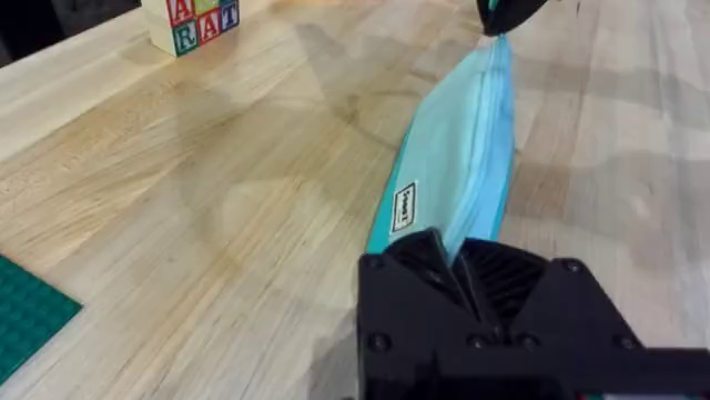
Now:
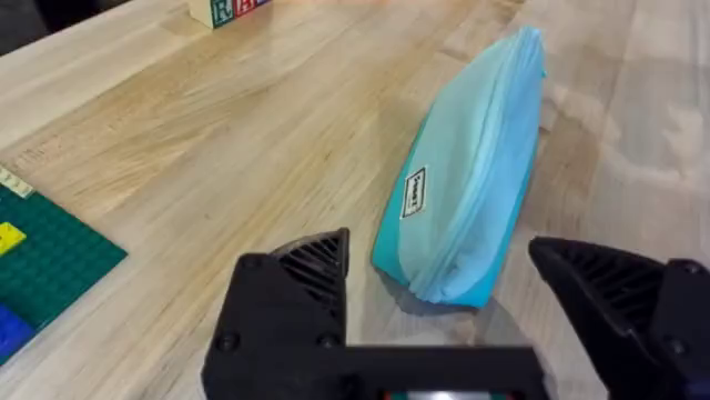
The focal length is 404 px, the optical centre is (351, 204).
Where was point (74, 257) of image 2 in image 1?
[22, 314]
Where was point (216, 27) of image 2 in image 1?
[180, 55]
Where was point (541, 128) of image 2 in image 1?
[515, 147]
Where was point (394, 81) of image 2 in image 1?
[365, 106]
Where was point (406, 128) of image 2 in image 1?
[379, 154]
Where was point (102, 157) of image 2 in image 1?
[55, 199]
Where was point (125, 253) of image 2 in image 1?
[80, 306]
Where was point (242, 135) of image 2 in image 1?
[208, 168]
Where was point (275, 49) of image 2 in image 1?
[242, 76]
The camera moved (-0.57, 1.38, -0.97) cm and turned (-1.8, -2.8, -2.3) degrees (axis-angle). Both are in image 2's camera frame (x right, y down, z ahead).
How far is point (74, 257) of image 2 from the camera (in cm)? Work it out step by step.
Match in image 1: (22, 314)
Lens distortion: small
With the camera's turn undone = (22, 314) rotated by (1.8, 2.8, 2.3) degrees = (52, 284)
Shift in y = 284 - 257 = 27 px
Pixels from centre = 284 - 204 = 80 px
Depth = (focal length * move down - pixels from centre * move ahead) / shift = (404 * 1.38 - 80 * (-0.97)) / 27 = (557.52 - (-77.6)) / 27 = 635.12 / 27 = 23.5 cm
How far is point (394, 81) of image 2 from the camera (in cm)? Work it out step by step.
Match in image 1: (365, 106)
Lens distortion: small
With the camera's turn undone = (365, 106) rotated by (1.8, 2.8, 2.3) degrees = (389, 93)
Shift in y = 93 - 81 = 12 px
Pixels from centre = 93 - 204 = -111 px
Depth = (focal length * move down - pixels from centre * move ahead) / shift = (404 * 1.38 - (-111) * (-0.97)) / 12 = (557.52 - 107.67) / 12 = 449.85 / 12 = 37.5 cm
